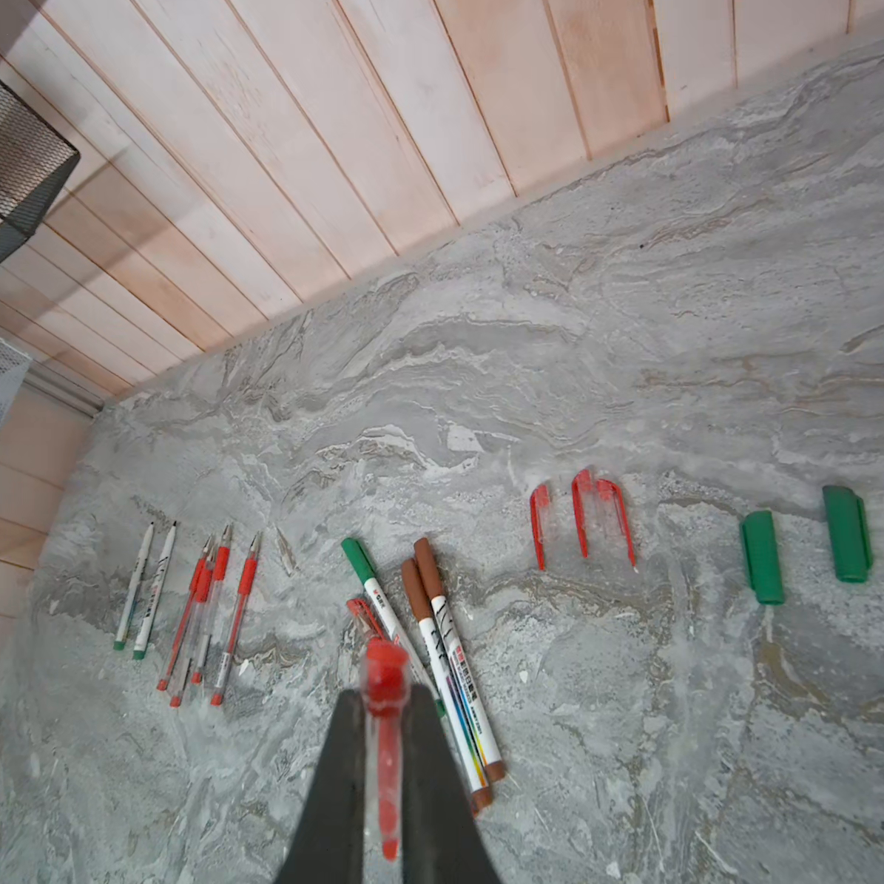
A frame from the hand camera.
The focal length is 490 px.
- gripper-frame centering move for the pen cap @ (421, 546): Right 3.3 cm; down 14.0 cm
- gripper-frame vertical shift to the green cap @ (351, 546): Down 16.4 cm
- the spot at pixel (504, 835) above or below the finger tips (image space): Below
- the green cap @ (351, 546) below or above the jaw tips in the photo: Above
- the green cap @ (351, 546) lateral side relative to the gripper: Left
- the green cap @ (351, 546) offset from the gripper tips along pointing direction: 25.0 cm
